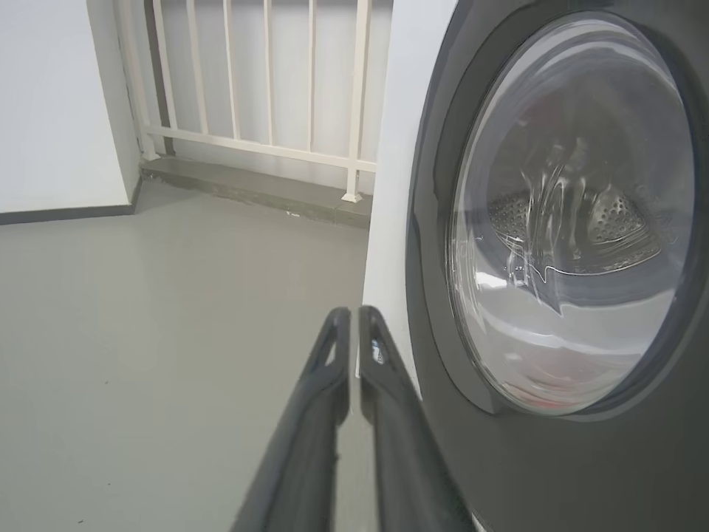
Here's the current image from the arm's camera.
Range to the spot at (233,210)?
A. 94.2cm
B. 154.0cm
B
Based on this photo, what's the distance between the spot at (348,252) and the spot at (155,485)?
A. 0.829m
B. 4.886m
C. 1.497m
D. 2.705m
A
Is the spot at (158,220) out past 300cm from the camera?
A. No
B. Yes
A
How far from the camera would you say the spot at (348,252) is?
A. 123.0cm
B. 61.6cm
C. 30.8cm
A
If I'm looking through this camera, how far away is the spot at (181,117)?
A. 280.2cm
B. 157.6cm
B
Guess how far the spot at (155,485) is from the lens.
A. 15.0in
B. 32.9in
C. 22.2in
C
